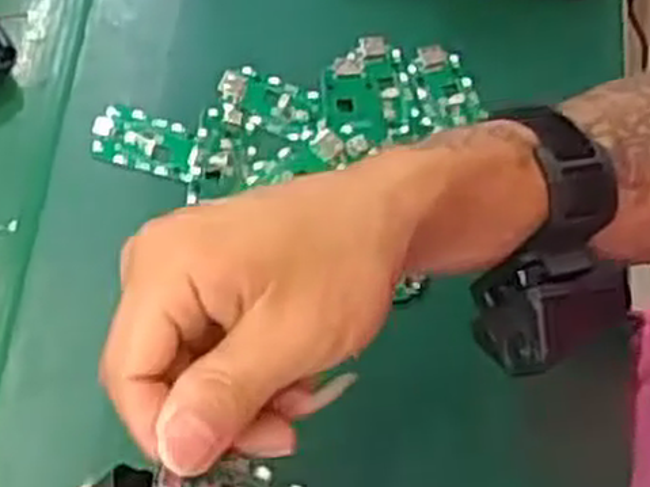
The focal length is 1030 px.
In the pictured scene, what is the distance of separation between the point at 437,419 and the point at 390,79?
180mm

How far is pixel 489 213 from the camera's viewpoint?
0.38 metres

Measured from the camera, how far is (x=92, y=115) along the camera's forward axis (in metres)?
0.52

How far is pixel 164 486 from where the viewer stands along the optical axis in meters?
0.29

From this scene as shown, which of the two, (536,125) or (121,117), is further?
(121,117)

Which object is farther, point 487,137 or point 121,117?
point 121,117

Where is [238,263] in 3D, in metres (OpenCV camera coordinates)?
(-0.026, 0.006, 0.302)

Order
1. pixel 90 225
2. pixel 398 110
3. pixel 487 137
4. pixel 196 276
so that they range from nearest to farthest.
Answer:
pixel 196 276, pixel 487 137, pixel 90 225, pixel 398 110

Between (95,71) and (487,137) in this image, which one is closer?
(487,137)

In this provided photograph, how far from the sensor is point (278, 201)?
31.6cm

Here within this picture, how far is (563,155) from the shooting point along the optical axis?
39.7 centimetres

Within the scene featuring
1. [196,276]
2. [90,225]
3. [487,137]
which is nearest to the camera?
[196,276]

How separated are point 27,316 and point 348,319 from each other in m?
0.22

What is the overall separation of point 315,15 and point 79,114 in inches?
5.93

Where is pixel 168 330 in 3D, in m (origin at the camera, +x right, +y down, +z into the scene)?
(-0.046, 0.025, 0.300)

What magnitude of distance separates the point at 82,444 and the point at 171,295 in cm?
19.5

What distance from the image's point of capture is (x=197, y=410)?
29.2 centimetres

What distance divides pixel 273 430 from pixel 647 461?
187 mm

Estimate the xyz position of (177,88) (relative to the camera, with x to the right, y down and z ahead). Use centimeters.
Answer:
(-7.8, -8.2, 53.8)

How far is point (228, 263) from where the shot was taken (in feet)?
0.99

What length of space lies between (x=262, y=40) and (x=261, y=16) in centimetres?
2.0

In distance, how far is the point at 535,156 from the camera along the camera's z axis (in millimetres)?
388

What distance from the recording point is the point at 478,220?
1.243ft
